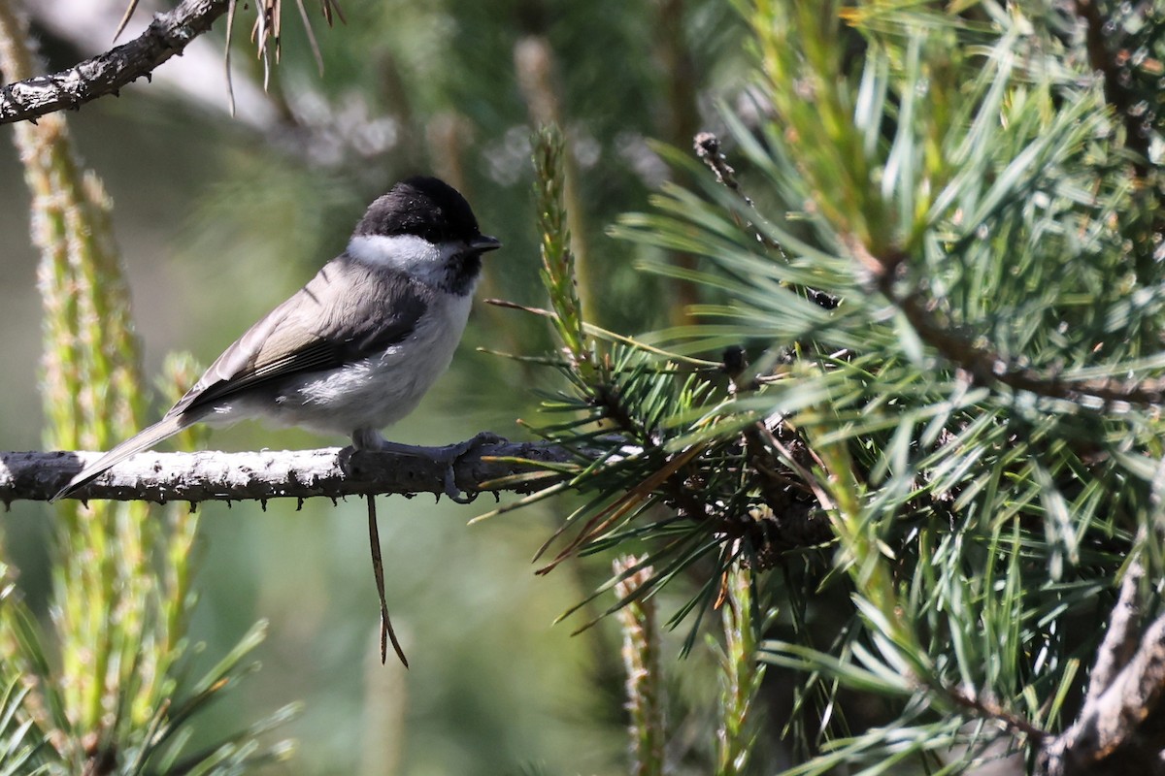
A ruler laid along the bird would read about twelve centimetres.
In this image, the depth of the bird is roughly thirty-six centimetres.
